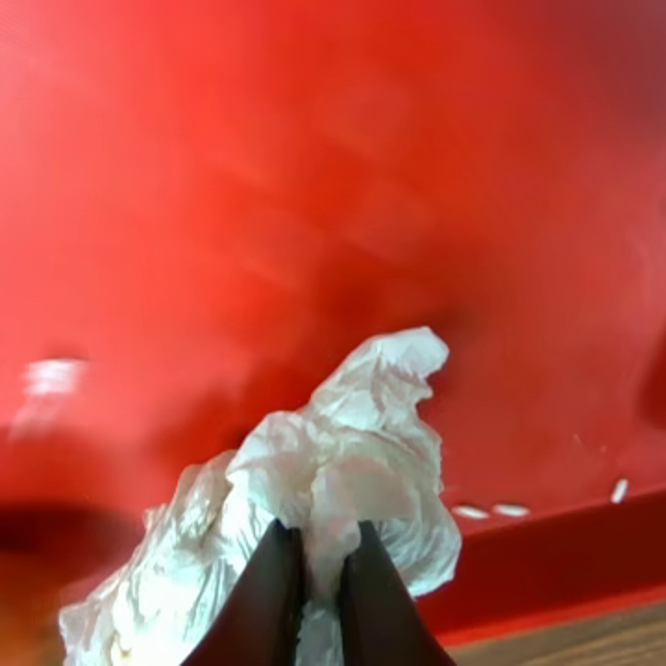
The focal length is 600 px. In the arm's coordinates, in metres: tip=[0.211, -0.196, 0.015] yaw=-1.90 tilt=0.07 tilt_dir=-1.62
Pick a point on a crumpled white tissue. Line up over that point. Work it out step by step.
Crumpled white tissue: at (326, 461)
Spot straight below the gripper: (314, 457)
Error right in the picture ≈ 0.001 m
Error up in the picture ≈ 0.014 m
Picture right, in the arm's axes = (cos(yaw), sin(yaw)) = (cos(-1.90), sin(-1.90)) = (-0.323, -0.946)
Picture up, in the arm's axes = (-sin(yaw), cos(yaw)) = (0.946, -0.323)
Move = error right * picture right + error up * picture up = 0.001 * (-0.323, -0.946) + 0.014 * (0.946, -0.323) = (0.013, -0.005) m
New position = tip + move = (0.211, -0.196) + (0.013, -0.005) = (0.224, -0.201) m
Length of the move = sqrt(0.013^2 + (-0.005)^2) = 0.014 m
Lined up before moving (within 0.02 m)? 0.014 < 0.02, so yes
